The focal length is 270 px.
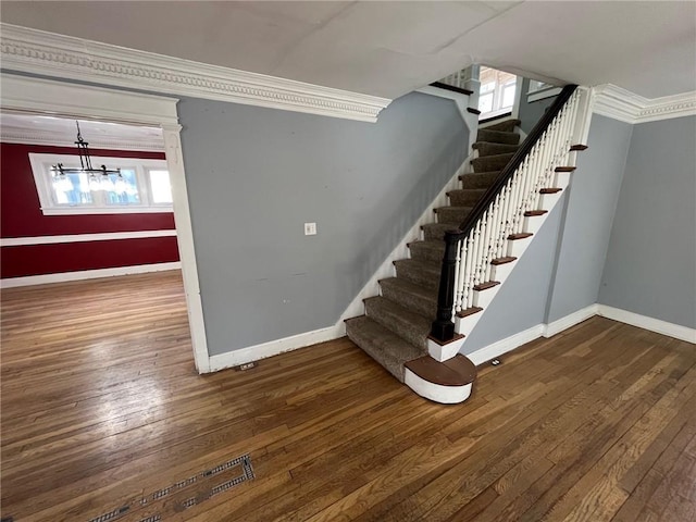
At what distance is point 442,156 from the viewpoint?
3252 millimetres

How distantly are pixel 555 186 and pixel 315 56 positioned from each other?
7.91ft

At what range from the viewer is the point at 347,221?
2777 mm

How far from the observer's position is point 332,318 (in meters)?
2.92

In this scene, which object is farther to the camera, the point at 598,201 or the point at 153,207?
the point at 153,207

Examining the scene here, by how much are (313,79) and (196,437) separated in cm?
265

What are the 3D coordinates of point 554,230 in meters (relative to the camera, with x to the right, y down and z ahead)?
(2.04, -0.31, 2.71)

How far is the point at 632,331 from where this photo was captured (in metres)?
3.13

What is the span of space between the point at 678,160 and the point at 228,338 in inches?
188

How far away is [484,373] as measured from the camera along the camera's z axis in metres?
2.39

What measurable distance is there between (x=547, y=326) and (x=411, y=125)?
261 centimetres

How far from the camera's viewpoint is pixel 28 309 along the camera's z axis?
3680mm

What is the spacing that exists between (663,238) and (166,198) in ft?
25.3

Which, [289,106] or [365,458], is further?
[289,106]

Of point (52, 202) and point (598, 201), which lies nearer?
point (598, 201)

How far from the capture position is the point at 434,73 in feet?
6.53

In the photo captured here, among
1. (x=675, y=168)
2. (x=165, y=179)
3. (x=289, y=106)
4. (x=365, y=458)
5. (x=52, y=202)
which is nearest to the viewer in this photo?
(x=365, y=458)

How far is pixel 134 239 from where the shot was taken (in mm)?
5301

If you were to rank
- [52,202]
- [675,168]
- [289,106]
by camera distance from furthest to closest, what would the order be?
[52,202]
[675,168]
[289,106]

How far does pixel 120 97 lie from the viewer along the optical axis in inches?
68.3

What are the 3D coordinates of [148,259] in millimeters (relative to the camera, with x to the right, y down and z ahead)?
(-3974, -32, 5453)

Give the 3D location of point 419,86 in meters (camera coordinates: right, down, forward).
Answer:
(0.59, -1.44, 2.26)

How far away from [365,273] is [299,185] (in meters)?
1.18
